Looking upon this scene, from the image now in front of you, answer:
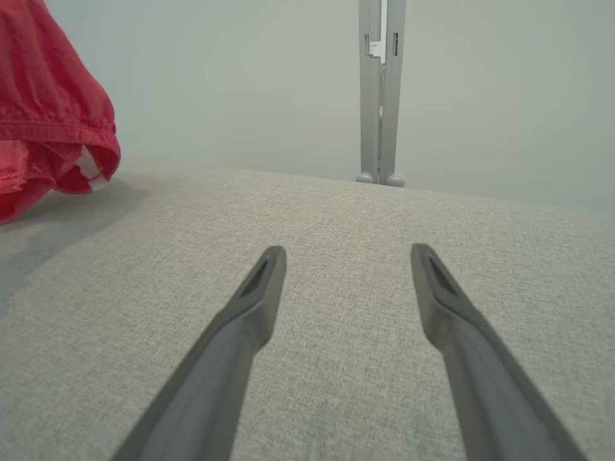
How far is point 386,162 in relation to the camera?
66.1 centimetres

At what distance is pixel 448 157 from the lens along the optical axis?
60.0cm

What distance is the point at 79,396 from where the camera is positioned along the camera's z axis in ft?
0.59

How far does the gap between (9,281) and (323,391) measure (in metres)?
0.28

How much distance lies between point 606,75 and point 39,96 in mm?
706

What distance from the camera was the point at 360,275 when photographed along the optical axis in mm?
228

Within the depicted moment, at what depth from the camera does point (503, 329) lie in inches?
7.08

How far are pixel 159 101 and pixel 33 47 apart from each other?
0.59 metres

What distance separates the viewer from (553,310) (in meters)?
0.19

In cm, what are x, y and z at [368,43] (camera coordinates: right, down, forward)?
(10.9, -33.1, 54.9)

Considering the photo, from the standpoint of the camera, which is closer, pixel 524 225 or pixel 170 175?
pixel 524 225

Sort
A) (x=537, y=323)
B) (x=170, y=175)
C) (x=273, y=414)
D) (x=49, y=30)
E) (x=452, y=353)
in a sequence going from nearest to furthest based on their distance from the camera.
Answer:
(x=452, y=353), (x=273, y=414), (x=537, y=323), (x=49, y=30), (x=170, y=175)

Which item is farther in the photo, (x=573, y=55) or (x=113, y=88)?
(x=113, y=88)

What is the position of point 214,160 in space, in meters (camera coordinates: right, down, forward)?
(-0.236, -0.180, 0.838)

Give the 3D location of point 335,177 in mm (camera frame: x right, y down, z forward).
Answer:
(65, -122, 723)

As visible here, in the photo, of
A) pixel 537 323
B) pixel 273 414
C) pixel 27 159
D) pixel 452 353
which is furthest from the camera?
pixel 27 159

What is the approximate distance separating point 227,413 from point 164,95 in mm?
871

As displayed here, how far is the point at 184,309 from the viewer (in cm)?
22.1

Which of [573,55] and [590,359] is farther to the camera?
[573,55]

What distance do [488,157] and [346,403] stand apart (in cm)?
56.8

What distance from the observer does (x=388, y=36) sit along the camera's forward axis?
0.53 m

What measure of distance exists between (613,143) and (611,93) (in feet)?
0.28

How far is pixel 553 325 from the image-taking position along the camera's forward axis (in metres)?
0.18
